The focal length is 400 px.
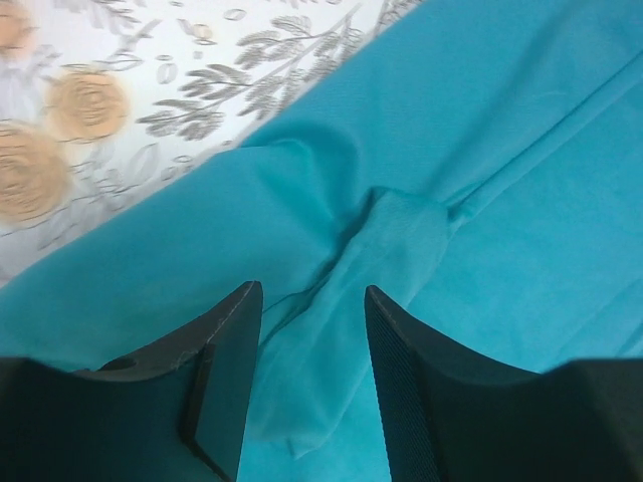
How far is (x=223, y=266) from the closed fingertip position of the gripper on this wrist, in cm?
4.6

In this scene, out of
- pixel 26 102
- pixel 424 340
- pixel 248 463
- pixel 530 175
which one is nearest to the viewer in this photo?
pixel 424 340

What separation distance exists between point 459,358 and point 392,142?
0.14 meters

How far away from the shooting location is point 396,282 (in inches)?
7.69

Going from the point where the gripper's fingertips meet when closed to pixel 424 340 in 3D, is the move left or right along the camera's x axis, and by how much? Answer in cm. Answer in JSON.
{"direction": "right", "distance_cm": 2.7}

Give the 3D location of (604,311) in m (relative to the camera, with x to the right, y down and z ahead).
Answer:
(0.208, 0.048, 0.278)

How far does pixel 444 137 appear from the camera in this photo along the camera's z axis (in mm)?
208

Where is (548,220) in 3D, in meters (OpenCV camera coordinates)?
(0.148, -0.015, 0.246)

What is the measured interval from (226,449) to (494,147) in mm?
205

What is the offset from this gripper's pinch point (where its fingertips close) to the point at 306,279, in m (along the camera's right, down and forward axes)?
(-0.002, -0.001, 0.038)

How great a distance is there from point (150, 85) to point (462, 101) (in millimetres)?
155

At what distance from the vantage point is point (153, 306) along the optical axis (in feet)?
0.54

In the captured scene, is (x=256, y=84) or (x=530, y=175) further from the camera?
(x=530, y=175)

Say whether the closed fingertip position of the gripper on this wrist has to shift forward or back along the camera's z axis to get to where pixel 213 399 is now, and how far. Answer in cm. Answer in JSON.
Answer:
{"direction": "back", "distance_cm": 6.6}

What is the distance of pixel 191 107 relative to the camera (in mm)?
172

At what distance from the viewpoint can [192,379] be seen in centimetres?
7.0

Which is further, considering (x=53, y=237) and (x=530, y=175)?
(x=530, y=175)

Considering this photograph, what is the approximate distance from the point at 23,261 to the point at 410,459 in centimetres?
16.8

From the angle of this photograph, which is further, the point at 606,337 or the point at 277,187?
the point at 606,337

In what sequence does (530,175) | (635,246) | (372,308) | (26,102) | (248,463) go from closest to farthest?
(372,308), (26,102), (248,463), (530,175), (635,246)

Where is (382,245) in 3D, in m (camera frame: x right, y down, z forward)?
(0.033, 0.000, 0.190)

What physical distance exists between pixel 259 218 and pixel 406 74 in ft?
0.34

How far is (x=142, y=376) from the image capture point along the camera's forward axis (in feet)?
0.20

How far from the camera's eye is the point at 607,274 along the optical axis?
10.70 inches

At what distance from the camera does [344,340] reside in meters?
0.20

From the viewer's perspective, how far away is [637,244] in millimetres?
275

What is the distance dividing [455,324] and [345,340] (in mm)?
80
